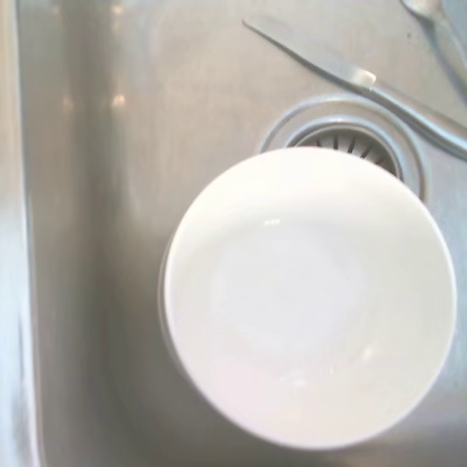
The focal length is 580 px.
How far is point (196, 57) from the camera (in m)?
0.44
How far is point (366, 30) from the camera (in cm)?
43.7
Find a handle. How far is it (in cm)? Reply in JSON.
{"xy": [442, 130], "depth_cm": 43.1}
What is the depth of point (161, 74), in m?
0.43
